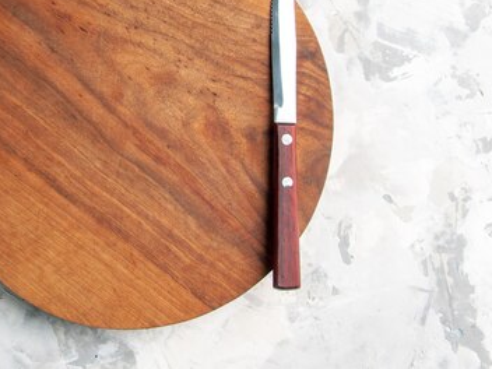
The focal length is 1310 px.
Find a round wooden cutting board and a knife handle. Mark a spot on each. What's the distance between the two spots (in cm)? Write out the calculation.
Round wooden cutting board: pixel (116, 119), depth: about 88.3 cm
Knife handle: pixel (285, 210), depth: about 86.6 cm
Difference in the image plane: about 12.6 cm
Depth difference = 88.3 - 86.6 = 1.7 cm
Straight-line distance = sqrt(difference in the image plane^2 + depth difference^2) = sqrt(12.6^2 + 1.7^2) = 12.7 cm
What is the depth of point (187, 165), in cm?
88.3
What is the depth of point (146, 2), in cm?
89.2
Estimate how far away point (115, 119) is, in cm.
88.3
